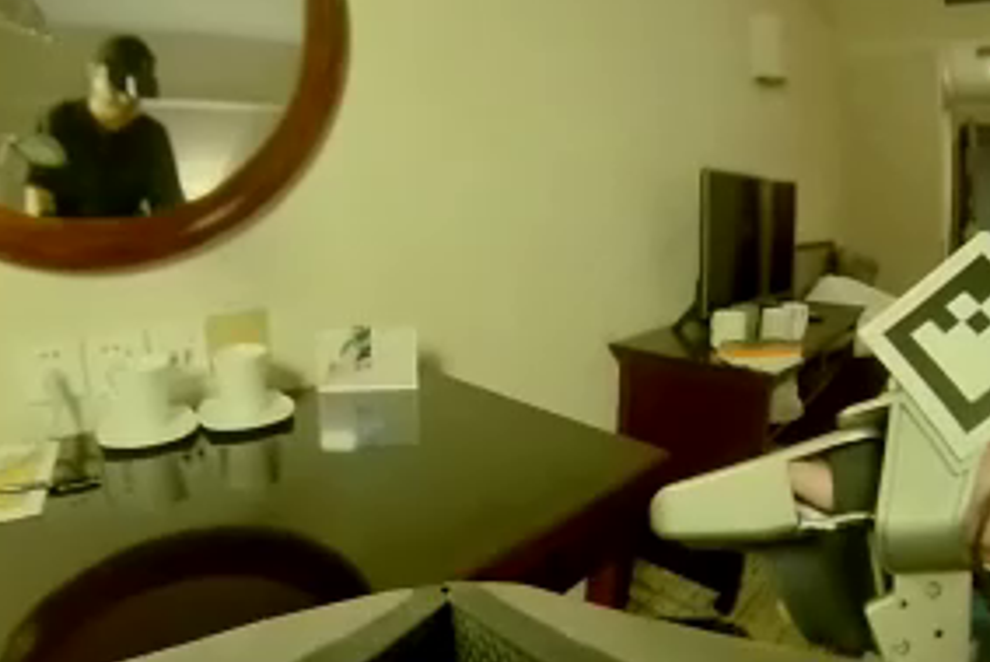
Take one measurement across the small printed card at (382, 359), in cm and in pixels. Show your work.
Actual size: about 16.8 cm
Endpoints: (320, 359), (418, 359)
Size in pixels = 418 - 320 = 98 px
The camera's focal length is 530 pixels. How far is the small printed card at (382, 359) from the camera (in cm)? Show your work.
Distance = focal length * actual size / size in pixels = 530 * 16.8 / 98 = 90.9 cm
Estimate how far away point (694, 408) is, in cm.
127.4
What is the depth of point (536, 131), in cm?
118.8
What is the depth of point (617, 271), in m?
1.426
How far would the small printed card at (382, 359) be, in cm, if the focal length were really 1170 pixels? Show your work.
Distance = focal length * actual size / size in pixels = 1170 * 16.8 / 98 = 200.6 cm
